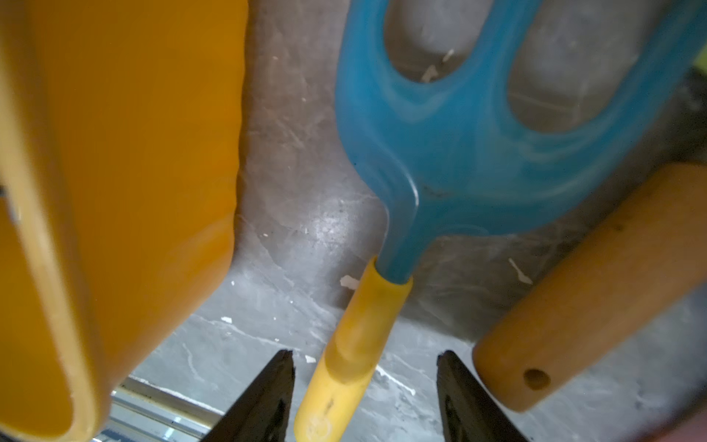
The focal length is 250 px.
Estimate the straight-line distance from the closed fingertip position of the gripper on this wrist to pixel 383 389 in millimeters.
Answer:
47

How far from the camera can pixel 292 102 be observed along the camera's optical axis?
0.296 feet

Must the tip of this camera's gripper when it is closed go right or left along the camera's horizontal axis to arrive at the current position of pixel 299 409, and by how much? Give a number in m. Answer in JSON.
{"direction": "left", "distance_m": 0.029}

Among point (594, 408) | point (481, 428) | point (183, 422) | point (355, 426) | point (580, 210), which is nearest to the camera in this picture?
point (481, 428)

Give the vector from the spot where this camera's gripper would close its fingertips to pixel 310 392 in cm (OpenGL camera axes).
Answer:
(-2.3, -1.9, -1.4)

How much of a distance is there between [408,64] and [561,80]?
4.4 cm

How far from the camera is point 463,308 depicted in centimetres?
10.4

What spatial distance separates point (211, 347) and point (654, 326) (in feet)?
0.681

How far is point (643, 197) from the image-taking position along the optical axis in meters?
0.069

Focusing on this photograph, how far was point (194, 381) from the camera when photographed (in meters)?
0.165

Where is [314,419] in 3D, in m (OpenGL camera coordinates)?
(-0.021, -0.081, -0.109)

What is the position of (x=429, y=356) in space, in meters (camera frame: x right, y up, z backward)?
(0.032, -0.058, -0.116)

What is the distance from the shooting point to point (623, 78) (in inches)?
2.69

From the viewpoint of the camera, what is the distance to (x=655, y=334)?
0.090m

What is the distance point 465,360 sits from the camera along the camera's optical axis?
112 millimetres

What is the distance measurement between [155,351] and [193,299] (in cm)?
11.8

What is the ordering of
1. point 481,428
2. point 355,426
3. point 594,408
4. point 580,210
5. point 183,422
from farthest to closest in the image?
point 183,422 > point 355,426 > point 594,408 > point 580,210 > point 481,428

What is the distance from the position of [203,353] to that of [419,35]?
0.619ft

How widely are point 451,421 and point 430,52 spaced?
0.364ft

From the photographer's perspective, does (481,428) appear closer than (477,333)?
Yes

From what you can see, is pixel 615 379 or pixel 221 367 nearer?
pixel 615 379

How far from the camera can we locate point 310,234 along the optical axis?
0.108m

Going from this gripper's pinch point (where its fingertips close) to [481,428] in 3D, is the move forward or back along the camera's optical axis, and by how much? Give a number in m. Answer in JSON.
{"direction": "back", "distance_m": 0.033}

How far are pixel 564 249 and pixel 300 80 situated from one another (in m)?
0.108

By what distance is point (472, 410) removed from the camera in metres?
0.067

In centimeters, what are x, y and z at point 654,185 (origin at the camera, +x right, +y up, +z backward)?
(8.1, 0.9, -6.8)
